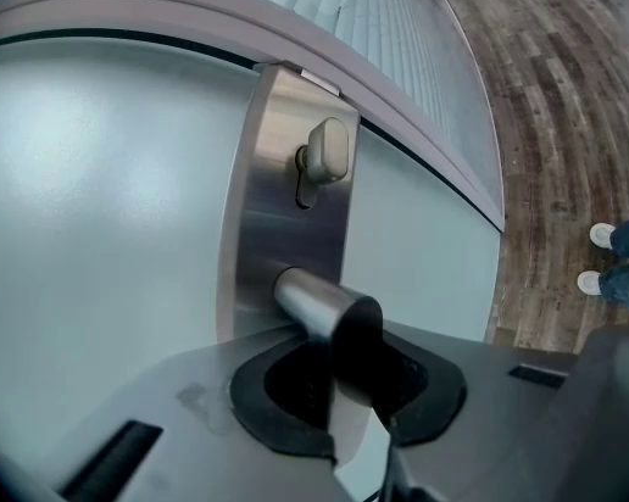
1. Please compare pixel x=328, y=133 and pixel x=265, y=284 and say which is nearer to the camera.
pixel x=328, y=133
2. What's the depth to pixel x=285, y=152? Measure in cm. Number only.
9.9
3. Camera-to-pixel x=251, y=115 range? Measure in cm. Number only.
9.3
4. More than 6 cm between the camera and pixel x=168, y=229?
yes
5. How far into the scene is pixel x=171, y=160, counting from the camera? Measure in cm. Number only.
8.5
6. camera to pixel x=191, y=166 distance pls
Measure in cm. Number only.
9.1
